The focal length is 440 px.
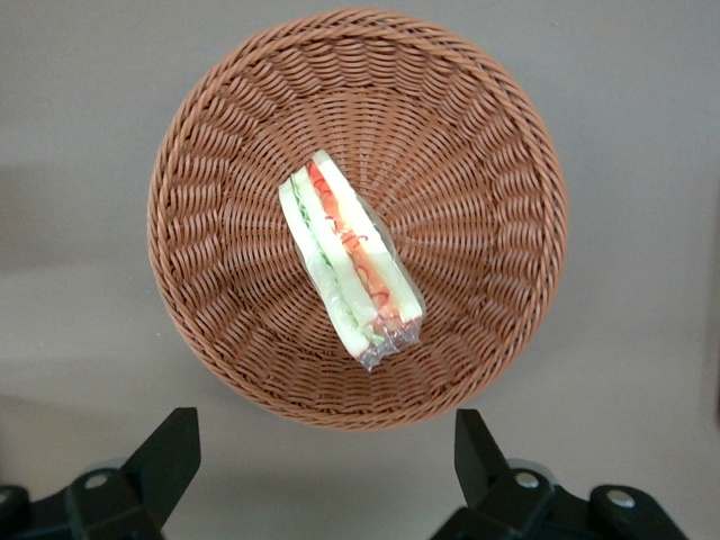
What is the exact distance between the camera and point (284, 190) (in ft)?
1.002

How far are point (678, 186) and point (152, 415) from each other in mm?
488

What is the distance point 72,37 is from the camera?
0.330m

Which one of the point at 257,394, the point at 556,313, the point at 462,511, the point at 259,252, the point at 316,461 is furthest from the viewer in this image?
the point at 316,461

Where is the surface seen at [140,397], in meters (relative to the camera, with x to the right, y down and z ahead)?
(-0.199, 0.109, 0.388)

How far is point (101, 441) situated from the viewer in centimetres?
39.7

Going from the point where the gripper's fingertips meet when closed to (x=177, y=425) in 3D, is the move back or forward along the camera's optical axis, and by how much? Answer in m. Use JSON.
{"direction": "back", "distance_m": 0.032}

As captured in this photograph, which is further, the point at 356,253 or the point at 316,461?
the point at 316,461

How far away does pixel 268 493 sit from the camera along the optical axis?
15.98 inches

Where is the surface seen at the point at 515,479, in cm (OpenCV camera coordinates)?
(3.7, 4.9, 10.4)

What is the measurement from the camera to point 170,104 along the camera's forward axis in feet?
1.110

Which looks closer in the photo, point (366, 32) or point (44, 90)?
point (366, 32)

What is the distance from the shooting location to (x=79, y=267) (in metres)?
0.365

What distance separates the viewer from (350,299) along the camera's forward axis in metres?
0.245

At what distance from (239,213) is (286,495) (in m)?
0.264

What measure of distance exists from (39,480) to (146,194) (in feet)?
0.955

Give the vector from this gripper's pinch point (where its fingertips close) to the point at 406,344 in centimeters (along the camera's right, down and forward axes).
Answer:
(3.6, -1.4, 7.9)

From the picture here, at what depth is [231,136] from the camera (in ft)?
1.051

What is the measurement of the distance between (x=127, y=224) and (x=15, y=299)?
122 millimetres

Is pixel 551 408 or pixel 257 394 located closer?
pixel 257 394

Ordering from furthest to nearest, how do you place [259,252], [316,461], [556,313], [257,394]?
1. [316,461]
2. [556,313]
3. [259,252]
4. [257,394]

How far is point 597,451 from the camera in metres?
0.395

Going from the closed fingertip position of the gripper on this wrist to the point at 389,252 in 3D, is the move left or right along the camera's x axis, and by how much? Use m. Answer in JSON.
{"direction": "right", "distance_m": 0.028}

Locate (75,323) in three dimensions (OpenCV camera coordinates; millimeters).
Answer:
(-248, 41, 374)

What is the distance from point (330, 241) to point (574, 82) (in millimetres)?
233

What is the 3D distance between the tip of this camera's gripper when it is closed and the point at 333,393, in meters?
0.187

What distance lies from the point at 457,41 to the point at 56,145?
31.5cm
